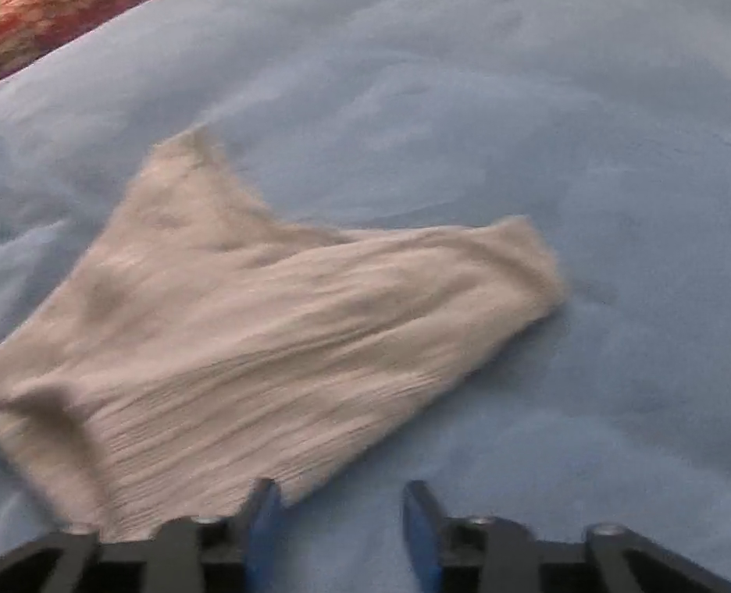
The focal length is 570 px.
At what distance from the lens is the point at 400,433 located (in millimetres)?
237

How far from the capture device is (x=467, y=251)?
0.273 meters

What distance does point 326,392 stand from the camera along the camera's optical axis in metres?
0.231

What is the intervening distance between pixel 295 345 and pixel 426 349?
5.4 cm

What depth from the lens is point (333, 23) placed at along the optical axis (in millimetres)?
599

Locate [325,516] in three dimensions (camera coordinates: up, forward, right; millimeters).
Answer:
(-83, 212, -15)

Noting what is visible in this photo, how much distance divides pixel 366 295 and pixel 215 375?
0.234ft

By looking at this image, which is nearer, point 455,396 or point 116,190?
point 455,396

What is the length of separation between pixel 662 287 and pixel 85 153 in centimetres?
42.1

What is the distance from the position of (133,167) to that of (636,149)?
36.4cm

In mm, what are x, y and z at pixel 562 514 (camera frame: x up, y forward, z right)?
(-80, 202, 76)

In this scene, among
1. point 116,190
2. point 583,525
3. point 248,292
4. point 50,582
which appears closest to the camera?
point 50,582

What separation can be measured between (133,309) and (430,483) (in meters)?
0.175

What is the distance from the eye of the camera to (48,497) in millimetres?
214

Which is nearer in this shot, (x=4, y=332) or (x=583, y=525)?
(x=583, y=525)

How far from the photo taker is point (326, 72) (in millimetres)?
497

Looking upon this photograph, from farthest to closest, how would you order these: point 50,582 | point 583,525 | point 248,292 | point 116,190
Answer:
point 116,190
point 248,292
point 583,525
point 50,582

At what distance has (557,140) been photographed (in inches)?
15.15

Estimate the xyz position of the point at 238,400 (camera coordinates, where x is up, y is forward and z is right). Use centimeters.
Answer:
(-4.1, 22.7, -5.0)

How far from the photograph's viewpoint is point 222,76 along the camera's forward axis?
511mm

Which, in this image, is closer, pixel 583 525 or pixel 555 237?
pixel 583 525

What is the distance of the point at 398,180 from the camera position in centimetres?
36.5

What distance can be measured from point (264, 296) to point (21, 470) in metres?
0.142
